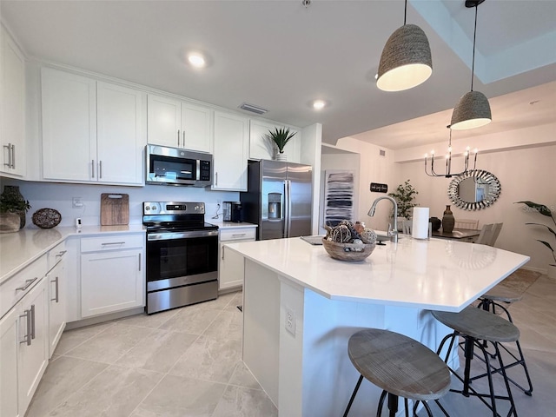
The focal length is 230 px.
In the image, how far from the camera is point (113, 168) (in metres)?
2.46

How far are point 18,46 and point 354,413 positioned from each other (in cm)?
353

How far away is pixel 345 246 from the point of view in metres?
1.22

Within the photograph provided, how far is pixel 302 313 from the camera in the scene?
1.04 m

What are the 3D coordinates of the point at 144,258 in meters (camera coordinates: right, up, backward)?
(-1.37, -0.51, -2.37)

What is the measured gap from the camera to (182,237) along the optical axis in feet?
8.35

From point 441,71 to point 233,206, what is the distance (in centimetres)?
281

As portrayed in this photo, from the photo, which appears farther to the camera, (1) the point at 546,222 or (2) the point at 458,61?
(1) the point at 546,222

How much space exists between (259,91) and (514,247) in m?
5.80

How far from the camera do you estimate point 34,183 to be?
2.35m

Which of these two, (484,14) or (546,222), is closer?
(484,14)

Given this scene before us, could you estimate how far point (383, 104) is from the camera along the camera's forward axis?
276 cm

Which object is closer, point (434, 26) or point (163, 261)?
point (434, 26)

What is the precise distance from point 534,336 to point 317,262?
262 centimetres

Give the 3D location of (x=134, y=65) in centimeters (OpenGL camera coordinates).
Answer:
(-134, 133, -214)

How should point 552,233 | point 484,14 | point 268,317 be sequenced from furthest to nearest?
point 552,233 → point 484,14 → point 268,317

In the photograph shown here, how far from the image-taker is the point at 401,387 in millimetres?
803

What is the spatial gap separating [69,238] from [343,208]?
16.3 ft

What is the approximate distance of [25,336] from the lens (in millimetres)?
1234

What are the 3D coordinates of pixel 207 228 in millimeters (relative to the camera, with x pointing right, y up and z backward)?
(-835, -241, -2719)

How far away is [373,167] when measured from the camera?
5.93 metres

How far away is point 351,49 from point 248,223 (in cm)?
227

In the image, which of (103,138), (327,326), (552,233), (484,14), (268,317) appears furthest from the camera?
(552,233)
